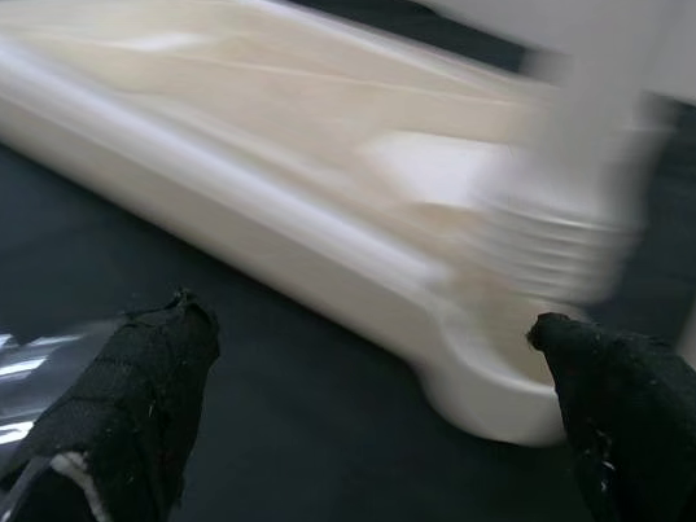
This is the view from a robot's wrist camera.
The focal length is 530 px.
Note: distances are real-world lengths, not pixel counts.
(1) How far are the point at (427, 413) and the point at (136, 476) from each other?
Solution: 0.138 m.
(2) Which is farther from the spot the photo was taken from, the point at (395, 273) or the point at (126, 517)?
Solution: The point at (395, 273).
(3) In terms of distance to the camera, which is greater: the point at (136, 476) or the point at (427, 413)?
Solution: The point at (427, 413).
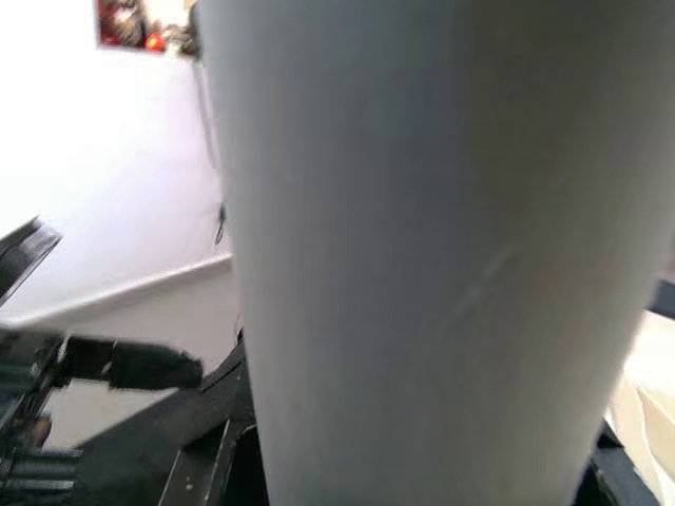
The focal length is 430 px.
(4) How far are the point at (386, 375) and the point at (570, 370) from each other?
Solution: 0.023 m.
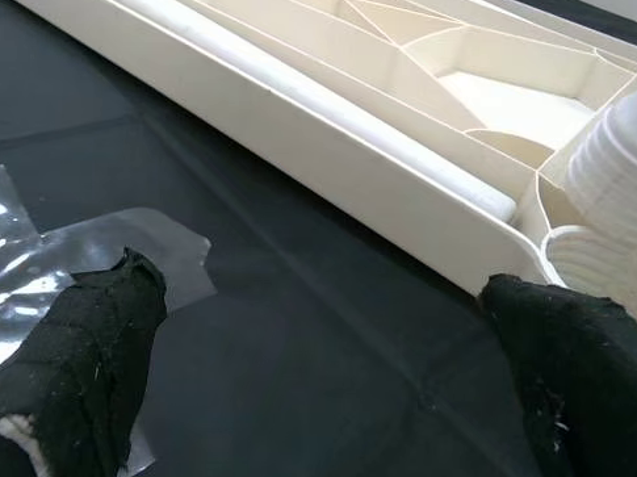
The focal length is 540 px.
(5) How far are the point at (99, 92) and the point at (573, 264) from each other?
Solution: 0.232 m.
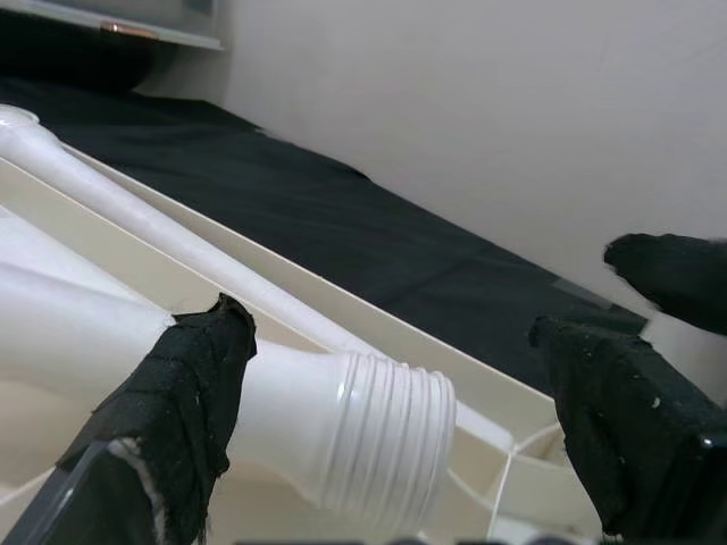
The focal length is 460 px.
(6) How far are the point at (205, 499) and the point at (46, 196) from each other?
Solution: 0.257 m.
